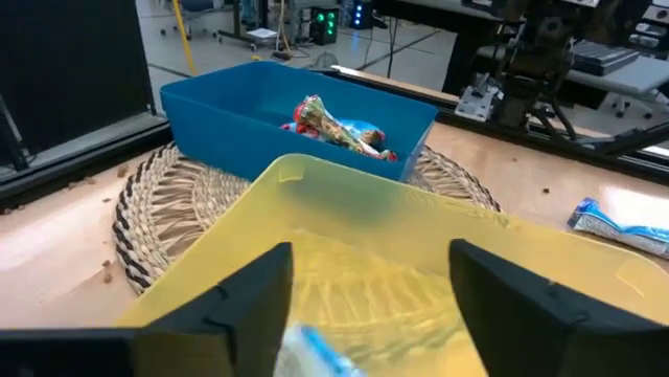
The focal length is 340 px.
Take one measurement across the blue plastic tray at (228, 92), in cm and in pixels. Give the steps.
Real span ≈ 29.1 cm
Edges: (169, 120), (432, 122)
Span in pixels = sqrt((432 - 169)^2 + (122 - 120)^2) = 263 px
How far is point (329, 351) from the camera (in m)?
0.173
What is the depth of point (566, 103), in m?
0.774
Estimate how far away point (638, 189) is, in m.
0.459
